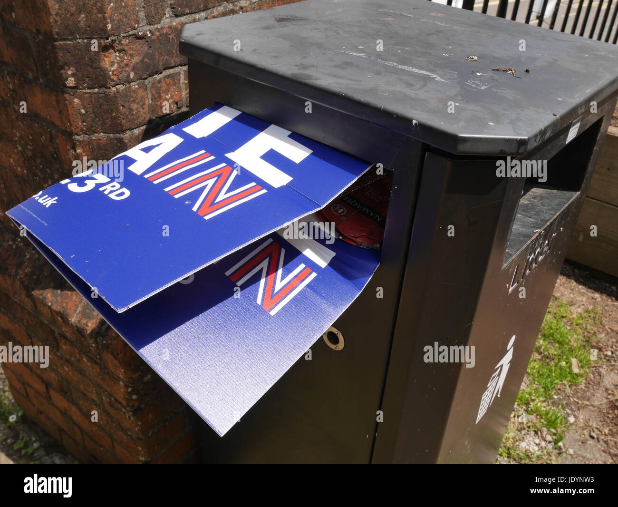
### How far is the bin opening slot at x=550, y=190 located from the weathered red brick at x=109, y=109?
Close to 65.8 centimeters.

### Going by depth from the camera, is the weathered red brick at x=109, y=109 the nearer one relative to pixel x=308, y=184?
no

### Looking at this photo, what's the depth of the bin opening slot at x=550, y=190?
Approximately 118.9 centimeters.

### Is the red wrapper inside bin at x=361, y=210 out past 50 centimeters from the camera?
yes

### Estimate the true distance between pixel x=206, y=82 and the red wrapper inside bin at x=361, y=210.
It comes to 27.5 centimeters.

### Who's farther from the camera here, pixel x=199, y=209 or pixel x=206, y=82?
Pixel x=206, y=82, by depth.

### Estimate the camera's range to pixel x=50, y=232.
Looks like 89.0 centimeters.

